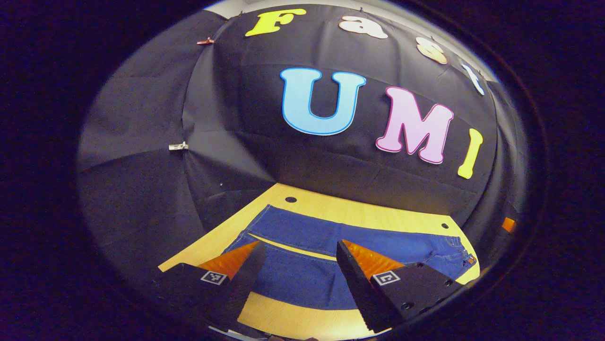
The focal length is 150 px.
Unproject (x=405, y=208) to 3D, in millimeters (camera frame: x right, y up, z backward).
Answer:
(550, -213, -652)

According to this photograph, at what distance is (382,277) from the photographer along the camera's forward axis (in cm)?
6.6

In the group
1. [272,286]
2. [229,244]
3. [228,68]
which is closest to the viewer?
[272,286]

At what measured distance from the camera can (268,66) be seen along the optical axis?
18.86 inches

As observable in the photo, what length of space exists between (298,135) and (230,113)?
1.203 ft

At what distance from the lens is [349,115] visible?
20.29 inches

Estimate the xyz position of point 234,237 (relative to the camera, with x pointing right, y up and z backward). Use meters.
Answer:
(-0.209, -0.225, -0.397)

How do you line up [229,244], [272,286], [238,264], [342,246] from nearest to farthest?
[238,264]
[342,246]
[272,286]
[229,244]

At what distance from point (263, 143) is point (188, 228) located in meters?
0.603

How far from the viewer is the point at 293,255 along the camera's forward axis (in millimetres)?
368

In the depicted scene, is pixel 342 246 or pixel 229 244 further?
pixel 229 244

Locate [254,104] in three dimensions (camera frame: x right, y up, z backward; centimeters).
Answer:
(-21.0, 34.8, -58.6)

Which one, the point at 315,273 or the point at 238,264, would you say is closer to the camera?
the point at 238,264

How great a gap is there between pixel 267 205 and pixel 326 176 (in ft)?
1.005

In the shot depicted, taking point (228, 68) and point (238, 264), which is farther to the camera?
point (228, 68)

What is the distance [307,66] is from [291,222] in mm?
685

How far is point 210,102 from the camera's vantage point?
572 millimetres

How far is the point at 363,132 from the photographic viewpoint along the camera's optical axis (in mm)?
536

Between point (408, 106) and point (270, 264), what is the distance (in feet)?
2.482

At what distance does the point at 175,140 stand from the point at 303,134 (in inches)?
23.56

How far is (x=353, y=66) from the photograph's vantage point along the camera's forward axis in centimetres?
41.7

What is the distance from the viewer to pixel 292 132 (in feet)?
2.030

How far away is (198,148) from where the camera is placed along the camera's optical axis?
1.972 ft
